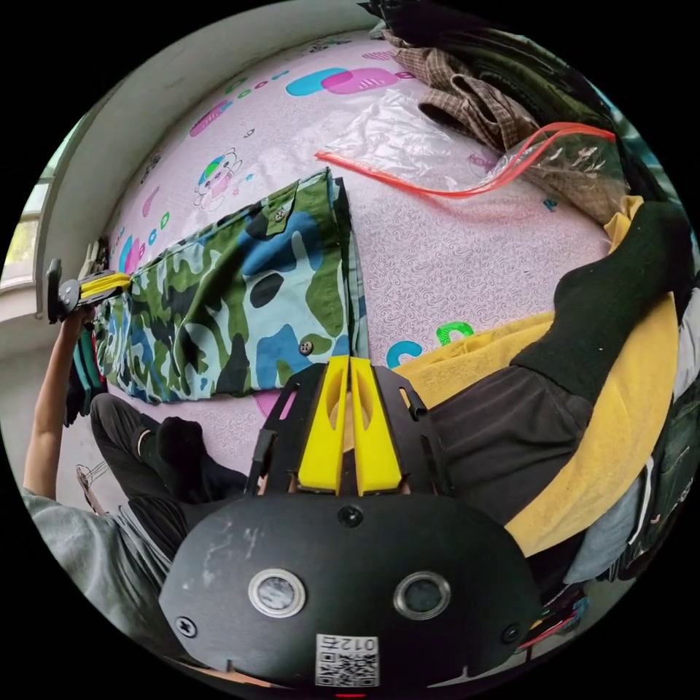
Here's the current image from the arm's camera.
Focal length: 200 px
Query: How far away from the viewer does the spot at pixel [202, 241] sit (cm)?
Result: Approx. 29cm.
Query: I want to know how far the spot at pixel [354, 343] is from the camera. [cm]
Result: Approx. 26cm.
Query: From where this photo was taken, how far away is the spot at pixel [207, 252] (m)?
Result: Approx. 0.29m.
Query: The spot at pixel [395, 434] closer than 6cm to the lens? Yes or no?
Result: No.
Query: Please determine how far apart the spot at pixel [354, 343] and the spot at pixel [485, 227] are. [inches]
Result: Approx. 9in.
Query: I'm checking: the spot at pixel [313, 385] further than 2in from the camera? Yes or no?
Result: Yes.
